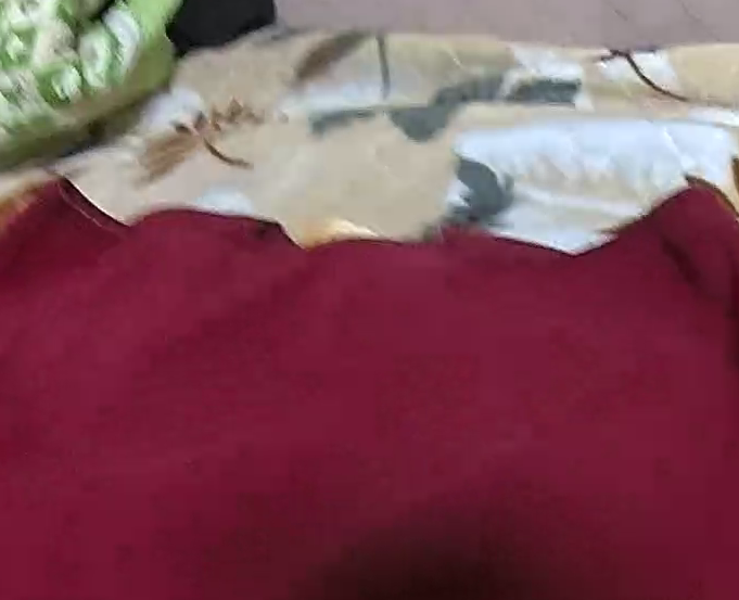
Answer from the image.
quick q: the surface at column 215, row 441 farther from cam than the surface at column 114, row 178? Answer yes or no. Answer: no
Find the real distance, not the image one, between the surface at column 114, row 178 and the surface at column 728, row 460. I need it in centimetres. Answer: Somewhere around 38.5 cm.
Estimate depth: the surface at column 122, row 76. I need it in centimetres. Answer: Around 46.3 cm.
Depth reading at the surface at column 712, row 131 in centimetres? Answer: I'd say 28.1 cm.
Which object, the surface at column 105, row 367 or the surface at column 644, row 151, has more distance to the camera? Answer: the surface at column 644, row 151
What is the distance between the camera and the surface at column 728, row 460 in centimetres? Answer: Roughly 13.3 cm.
